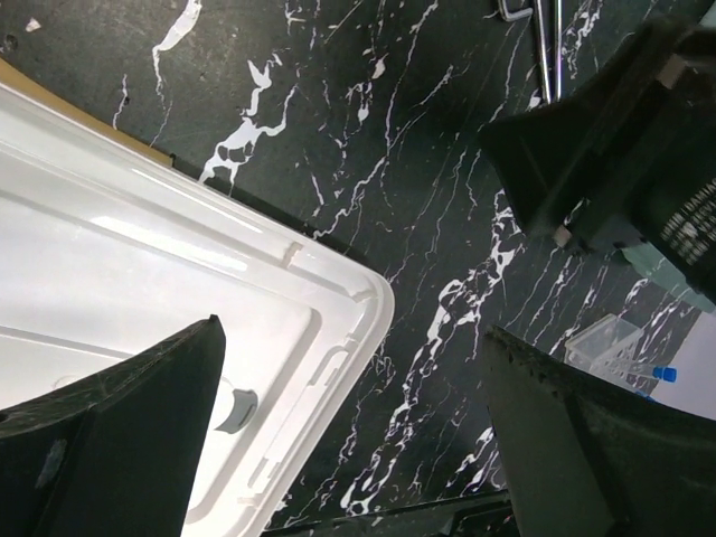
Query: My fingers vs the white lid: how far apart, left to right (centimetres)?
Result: 11.1 left
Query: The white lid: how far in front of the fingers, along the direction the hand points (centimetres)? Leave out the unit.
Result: 4.6
